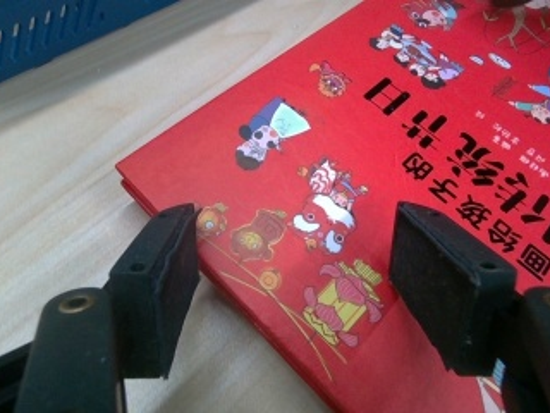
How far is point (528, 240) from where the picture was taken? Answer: Roughly 10.4 cm.
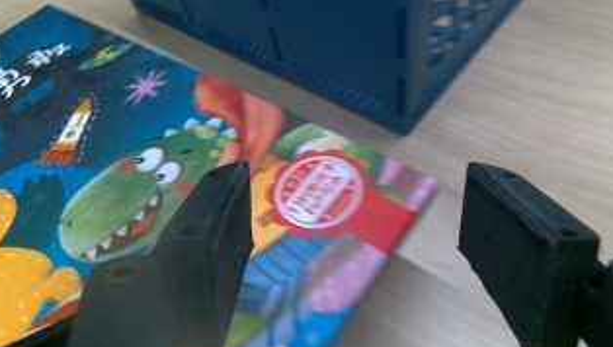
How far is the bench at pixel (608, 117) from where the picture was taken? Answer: Roughly 20.6 cm.
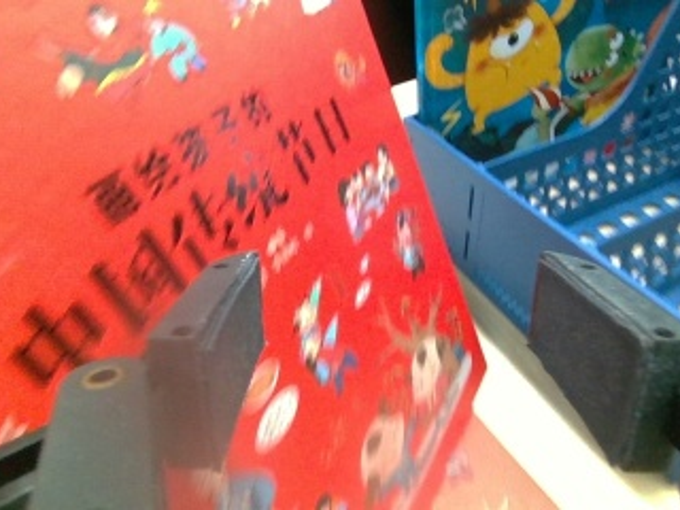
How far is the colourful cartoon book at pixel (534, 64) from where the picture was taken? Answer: Roughly 32.6 cm.
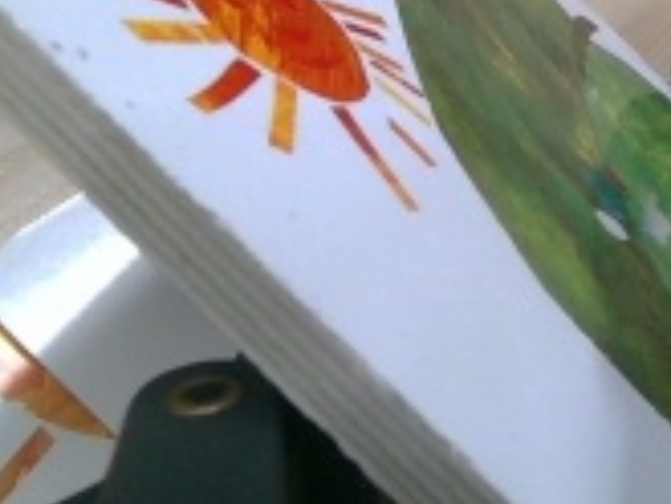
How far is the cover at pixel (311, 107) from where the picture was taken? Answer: Roughly 7.7 cm.
